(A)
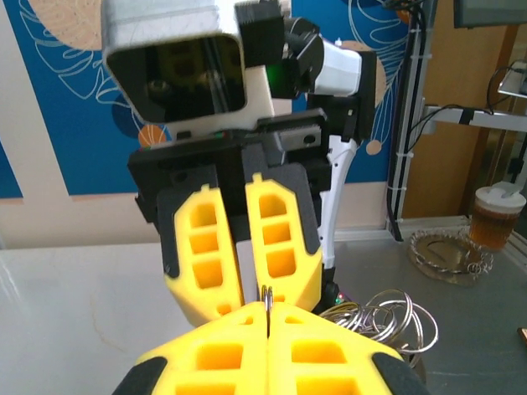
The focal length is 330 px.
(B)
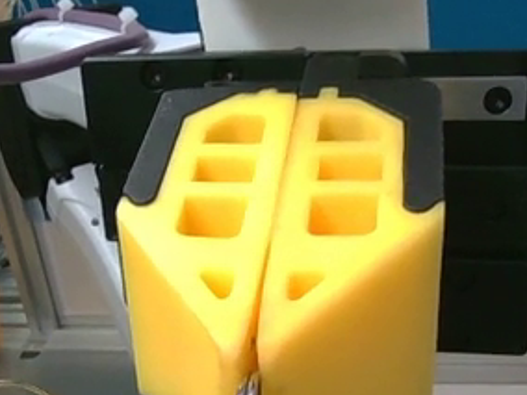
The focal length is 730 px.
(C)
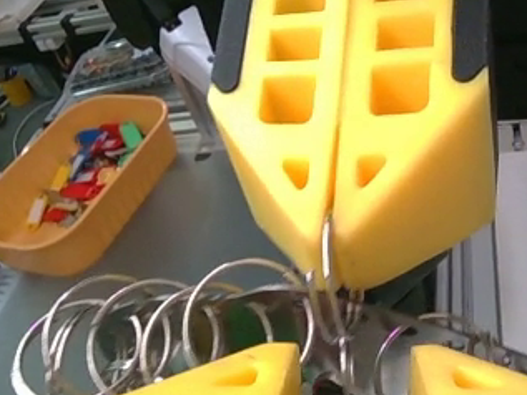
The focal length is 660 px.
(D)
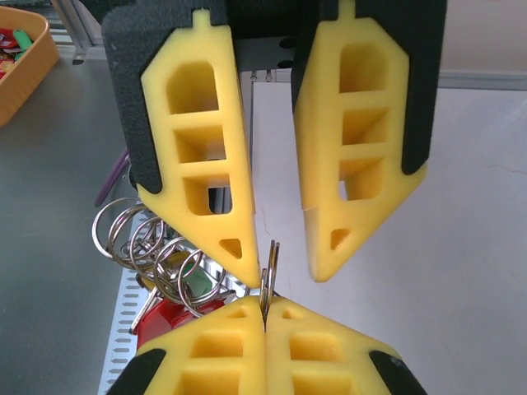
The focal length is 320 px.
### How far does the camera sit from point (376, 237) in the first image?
Somewhere near 80.2 cm.

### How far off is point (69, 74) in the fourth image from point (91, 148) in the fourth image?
Around 19.0 cm, point to point.

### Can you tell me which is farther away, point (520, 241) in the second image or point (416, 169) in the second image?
Point (520, 241) in the second image, by depth.

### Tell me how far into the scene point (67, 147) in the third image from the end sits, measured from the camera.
It's about 45.8 cm away.

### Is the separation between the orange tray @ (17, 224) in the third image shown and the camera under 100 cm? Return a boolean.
True

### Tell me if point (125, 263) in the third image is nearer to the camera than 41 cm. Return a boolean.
False

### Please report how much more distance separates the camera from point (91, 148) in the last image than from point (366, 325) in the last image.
By about 11.2 cm.

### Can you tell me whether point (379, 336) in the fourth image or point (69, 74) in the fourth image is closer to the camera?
Point (379, 336) in the fourth image is closer to the camera.

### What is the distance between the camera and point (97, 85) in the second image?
About 16.1 cm from the camera.

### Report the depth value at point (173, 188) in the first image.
13.9 cm, roughly.

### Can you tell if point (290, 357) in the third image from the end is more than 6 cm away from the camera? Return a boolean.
True

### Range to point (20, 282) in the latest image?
42.5 cm, roughly.

